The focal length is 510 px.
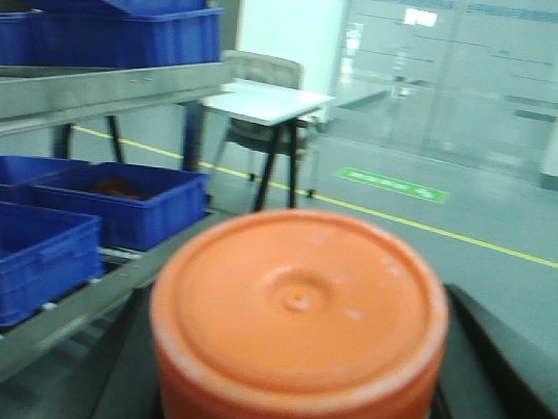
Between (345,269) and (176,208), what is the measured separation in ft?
5.348

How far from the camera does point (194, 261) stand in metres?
0.091

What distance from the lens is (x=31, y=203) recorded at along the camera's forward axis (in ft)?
5.109

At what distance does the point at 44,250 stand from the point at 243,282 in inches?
49.24

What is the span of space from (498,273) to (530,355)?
3.734 m

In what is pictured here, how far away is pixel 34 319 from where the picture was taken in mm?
1208

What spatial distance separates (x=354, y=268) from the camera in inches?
3.49

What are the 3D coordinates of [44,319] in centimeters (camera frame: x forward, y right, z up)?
(121.8, -53.9, -25.2)

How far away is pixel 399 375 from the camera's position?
72 millimetres

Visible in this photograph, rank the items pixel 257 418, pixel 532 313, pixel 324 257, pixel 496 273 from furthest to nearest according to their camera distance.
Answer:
pixel 496 273, pixel 532 313, pixel 324 257, pixel 257 418

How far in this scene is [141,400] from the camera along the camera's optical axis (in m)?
0.083

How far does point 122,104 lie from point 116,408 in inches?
46.35

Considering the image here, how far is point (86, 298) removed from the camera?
1299mm

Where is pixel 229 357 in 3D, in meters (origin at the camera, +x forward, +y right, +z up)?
(0.075, -0.007, -0.021)

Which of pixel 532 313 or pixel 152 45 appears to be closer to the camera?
pixel 152 45

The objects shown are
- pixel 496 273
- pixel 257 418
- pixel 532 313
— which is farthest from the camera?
pixel 496 273

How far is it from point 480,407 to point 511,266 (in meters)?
3.901

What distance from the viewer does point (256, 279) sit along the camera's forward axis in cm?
8.7

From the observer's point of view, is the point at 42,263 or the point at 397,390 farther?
the point at 42,263

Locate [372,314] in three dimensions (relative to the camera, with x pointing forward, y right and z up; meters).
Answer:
(0.082, 0.015, -0.016)

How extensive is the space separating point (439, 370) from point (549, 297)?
3.659m

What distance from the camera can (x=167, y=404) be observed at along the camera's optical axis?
8.1 cm
